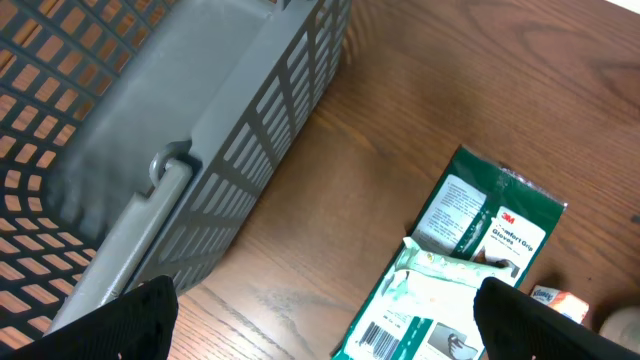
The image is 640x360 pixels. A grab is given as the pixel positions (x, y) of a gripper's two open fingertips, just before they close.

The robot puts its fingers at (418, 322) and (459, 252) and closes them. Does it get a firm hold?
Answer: Yes

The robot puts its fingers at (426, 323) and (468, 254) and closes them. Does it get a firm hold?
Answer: Yes

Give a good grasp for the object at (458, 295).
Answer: [[438, 331], [457, 250]]

